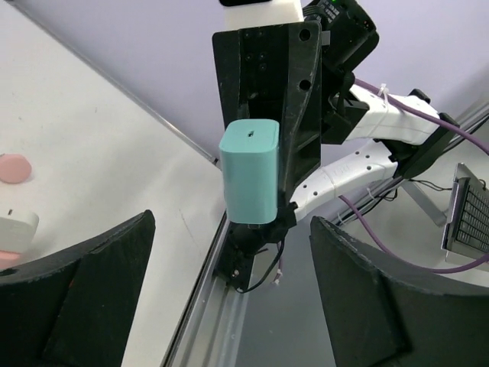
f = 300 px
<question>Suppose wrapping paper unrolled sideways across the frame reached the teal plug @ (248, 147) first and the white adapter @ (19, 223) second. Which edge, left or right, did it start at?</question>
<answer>Right.</answer>
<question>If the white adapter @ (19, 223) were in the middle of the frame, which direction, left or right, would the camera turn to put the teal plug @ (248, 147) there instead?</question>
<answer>Right.</answer>
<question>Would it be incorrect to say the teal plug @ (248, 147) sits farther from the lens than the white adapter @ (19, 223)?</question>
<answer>Yes.</answer>
